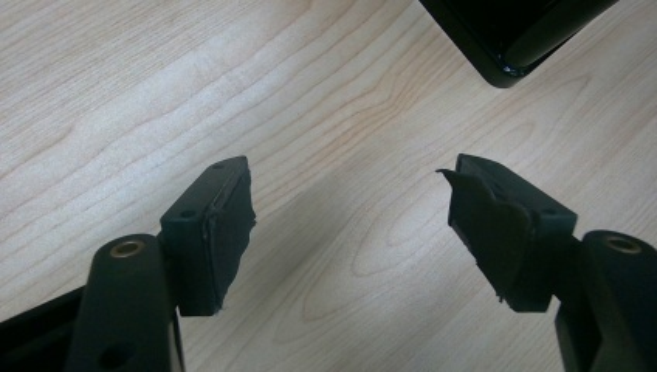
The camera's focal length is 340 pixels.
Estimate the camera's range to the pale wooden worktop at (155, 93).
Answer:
15.6 cm
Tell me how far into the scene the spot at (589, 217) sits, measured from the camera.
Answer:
17.7 cm
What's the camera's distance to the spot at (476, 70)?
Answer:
18.1 cm
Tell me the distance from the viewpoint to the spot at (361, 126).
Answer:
16.7 cm
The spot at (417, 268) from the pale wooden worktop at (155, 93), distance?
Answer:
14.8 cm
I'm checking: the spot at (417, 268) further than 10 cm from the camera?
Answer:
yep
